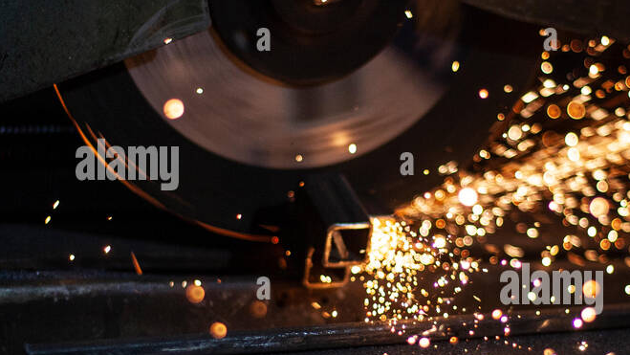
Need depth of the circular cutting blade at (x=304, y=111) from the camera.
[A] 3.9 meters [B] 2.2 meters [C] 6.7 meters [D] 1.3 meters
D
